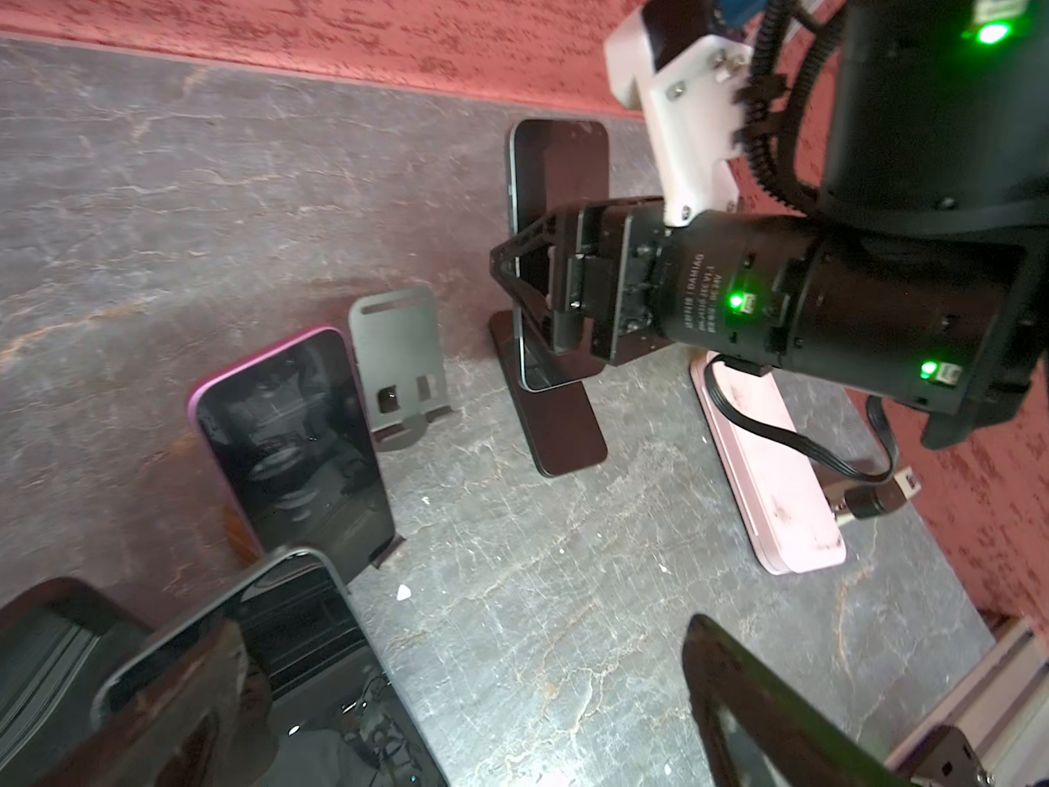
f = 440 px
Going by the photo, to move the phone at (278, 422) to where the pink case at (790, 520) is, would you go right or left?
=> right
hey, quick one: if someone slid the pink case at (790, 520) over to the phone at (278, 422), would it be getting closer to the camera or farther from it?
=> closer
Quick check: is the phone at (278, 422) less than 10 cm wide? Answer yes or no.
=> Yes.
